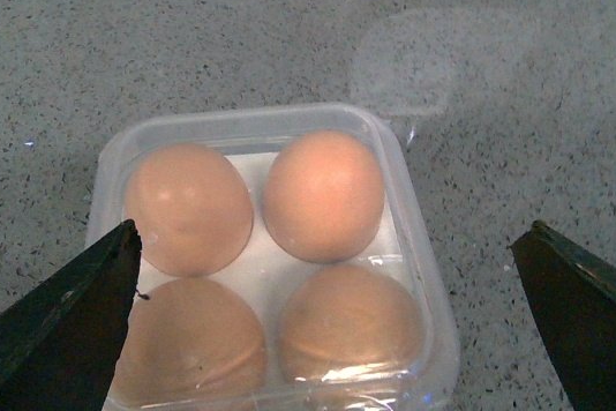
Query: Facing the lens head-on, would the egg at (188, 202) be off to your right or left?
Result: right
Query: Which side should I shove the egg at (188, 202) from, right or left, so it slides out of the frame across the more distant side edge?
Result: left
